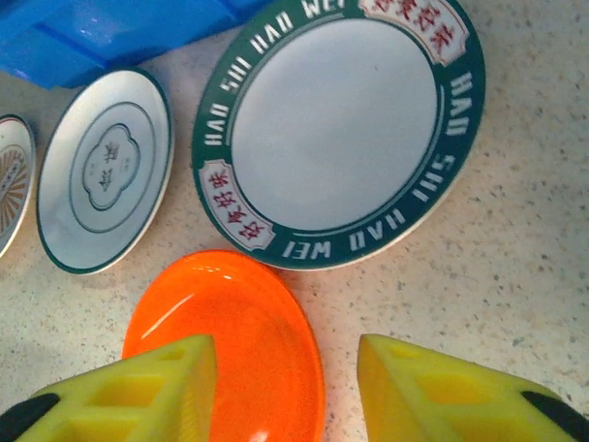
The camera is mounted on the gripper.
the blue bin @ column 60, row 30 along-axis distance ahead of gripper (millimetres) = 261
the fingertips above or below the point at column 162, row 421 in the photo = above
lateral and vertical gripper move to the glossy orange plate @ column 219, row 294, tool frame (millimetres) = left: 41, then down: 80
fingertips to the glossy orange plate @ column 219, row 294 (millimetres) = 154
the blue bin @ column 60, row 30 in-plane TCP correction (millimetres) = left: 177, then up: 70
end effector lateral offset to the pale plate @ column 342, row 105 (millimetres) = right: 34
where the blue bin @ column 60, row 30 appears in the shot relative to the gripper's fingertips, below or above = above
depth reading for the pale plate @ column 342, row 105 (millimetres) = 223
